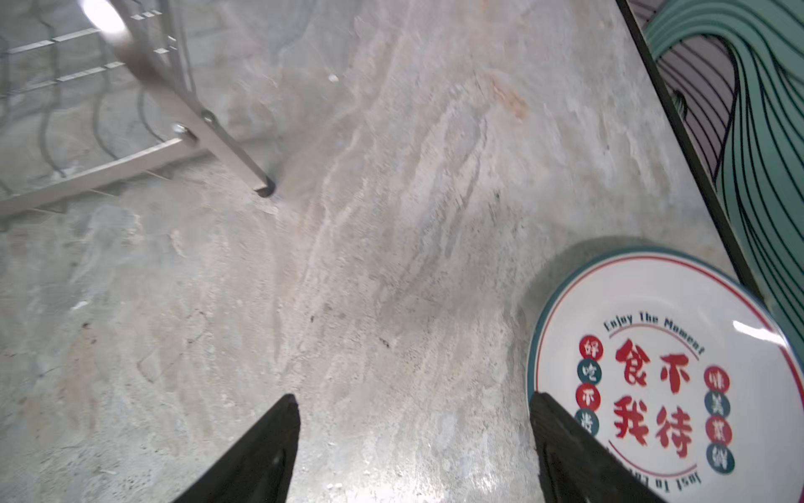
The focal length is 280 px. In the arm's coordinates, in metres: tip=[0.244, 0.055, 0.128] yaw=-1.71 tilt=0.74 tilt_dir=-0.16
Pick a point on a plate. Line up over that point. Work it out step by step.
Plate: at (663, 357)
Spot straight below the gripper: (407, 365)
Error right in the image: about 0.192 m
Error up in the image: about 0.004 m
Image right, in the arm's axes = (cos(yaw), sin(yaw)) = (cos(-1.71), sin(-1.71)) = (-0.139, -0.990)
Image up, in the arm's axes = (-sin(yaw), cos(yaw)) = (0.990, -0.139)
Move = error right * image right + error up * image up = 0.192 * (-0.139, -0.990) + 0.004 * (0.990, -0.139) = (-0.023, -0.191) m
New position = tip + move = (0.244, 0.055) + (-0.023, -0.191) = (0.221, -0.136) m
Length of the move = sqrt((-0.023)^2 + (-0.191)^2) = 0.192 m
Already lined up (within 0.02 m)? 0.192 >= 0.02, so no
